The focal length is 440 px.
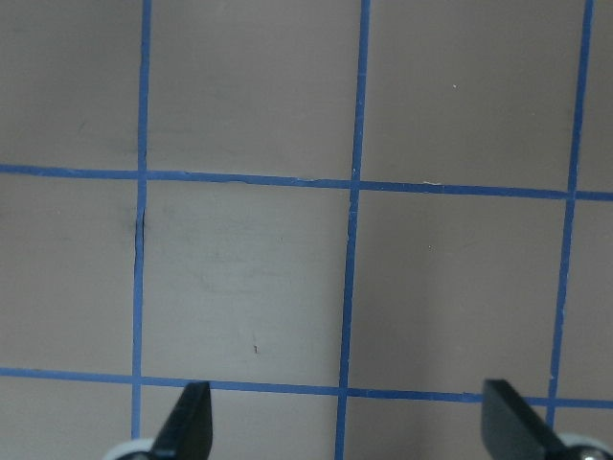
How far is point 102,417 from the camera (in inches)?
20.45

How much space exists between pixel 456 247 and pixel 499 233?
0.051 metres

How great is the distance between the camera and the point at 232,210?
50.3cm

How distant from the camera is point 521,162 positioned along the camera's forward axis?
49.5 centimetres

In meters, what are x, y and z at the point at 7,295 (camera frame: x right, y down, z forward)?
(-0.352, 0.077, 0.512)

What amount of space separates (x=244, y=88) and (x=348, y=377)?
0.348 metres

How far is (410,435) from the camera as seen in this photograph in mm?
515

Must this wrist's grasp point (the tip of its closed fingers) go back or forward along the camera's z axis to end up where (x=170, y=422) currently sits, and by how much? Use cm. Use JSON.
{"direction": "back", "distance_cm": 4.1}

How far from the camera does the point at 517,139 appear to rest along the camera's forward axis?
0.493 m

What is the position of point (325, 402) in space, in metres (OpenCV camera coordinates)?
(0.017, 0.202, 0.514)

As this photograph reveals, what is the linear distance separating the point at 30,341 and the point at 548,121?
2.109ft

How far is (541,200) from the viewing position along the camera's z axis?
1.630ft

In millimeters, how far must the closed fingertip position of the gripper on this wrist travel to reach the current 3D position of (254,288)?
356

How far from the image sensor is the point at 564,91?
489 millimetres

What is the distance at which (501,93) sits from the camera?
1.608 feet

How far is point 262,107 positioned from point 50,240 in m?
0.287

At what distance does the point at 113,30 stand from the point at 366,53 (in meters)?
0.282

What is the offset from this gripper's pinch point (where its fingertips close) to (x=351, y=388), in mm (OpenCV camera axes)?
(35, 126, 352)

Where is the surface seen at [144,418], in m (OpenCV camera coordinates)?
(-0.195, 0.222, 0.519)

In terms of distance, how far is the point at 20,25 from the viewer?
0.492 m

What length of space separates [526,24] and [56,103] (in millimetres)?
529

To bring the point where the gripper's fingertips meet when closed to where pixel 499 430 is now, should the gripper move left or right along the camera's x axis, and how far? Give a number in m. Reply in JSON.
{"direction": "right", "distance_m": 0.044}
